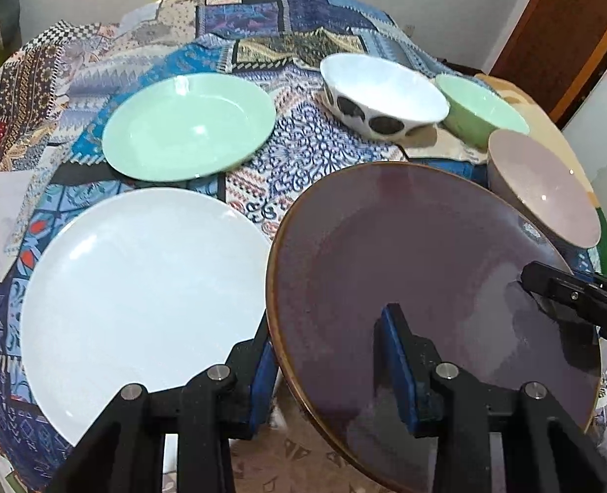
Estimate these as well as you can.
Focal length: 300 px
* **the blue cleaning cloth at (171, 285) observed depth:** blue cleaning cloth not found
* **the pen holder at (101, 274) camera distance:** no pen holder in view
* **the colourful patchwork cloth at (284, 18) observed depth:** 0.498 m
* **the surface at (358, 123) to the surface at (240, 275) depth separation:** 0.078 m
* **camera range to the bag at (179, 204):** bag not visible
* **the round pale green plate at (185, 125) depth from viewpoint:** 0.278 m
